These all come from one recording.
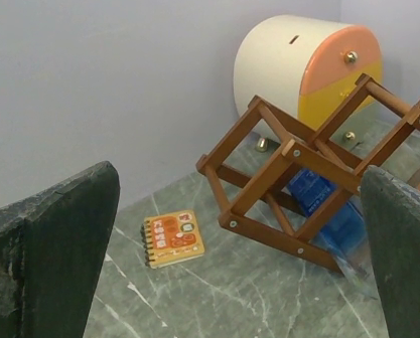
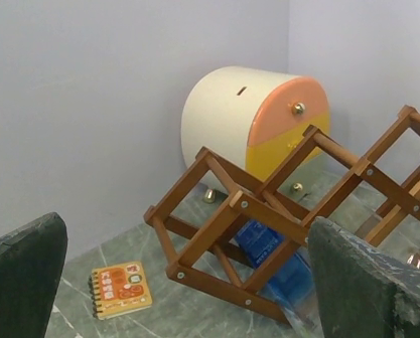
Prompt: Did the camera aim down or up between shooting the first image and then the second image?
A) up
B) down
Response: A

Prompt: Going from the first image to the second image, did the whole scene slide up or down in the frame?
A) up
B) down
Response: B

